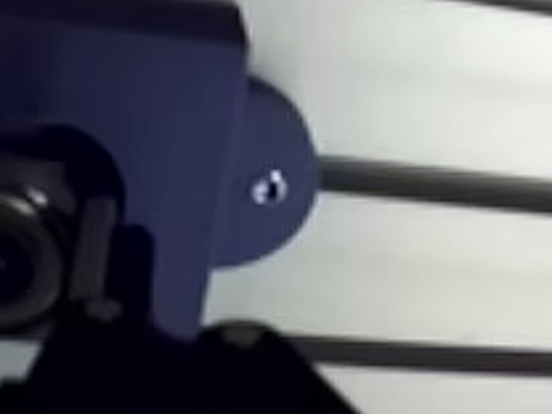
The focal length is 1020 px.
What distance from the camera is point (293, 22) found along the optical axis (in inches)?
8.54

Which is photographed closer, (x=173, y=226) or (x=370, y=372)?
(x=173, y=226)

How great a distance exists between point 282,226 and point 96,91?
0.057m

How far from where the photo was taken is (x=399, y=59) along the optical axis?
224mm

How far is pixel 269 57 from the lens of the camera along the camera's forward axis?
220 mm

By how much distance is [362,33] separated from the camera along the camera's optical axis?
0.220m

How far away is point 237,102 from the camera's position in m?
0.198

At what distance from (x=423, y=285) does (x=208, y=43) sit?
0.094 meters

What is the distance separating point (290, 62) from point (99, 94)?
0.047 metres

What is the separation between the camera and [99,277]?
0.150 metres

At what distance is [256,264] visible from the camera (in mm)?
245

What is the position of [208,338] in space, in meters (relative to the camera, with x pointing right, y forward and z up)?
(-0.008, 0.129, -0.017)

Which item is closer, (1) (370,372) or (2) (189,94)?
(2) (189,94)

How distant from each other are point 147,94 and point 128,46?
0.034 ft

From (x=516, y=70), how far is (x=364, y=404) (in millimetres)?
100

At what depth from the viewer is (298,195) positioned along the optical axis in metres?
0.226

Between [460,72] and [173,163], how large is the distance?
0.230 feet

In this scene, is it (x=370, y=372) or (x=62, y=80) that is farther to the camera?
(x=370, y=372)

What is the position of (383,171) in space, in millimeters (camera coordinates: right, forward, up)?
(26, 243, 8)

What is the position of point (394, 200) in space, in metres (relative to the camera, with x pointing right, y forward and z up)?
(0.028, 0.241, 0.001)

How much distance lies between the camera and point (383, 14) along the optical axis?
21.8cm
